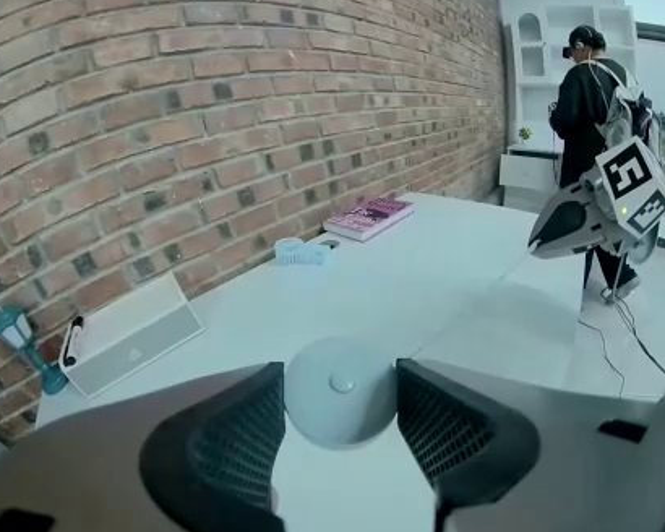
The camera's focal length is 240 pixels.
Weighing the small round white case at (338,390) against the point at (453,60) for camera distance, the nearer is the small round white case at (338,390).
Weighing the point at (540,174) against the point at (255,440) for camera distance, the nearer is the point at (255,440).
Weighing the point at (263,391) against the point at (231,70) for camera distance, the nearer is the point at (263,391).
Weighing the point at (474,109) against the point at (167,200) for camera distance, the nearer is the point at (167,200).
